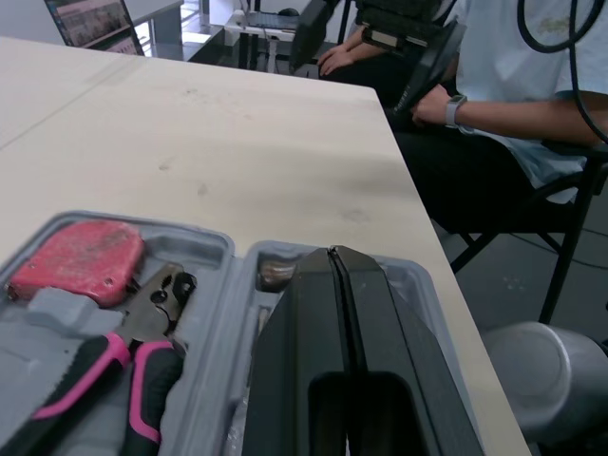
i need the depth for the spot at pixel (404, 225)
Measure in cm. Approximately 31.8 centimetres
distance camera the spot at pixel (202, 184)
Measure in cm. Approximately 33.2 centimetres
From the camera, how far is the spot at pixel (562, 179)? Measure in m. Approximately 0.887 metres
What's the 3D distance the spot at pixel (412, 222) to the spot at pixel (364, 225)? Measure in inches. Approximately 1.8 inches
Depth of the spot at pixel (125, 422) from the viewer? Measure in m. Approximately 0.154 metres
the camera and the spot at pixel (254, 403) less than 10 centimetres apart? Yes
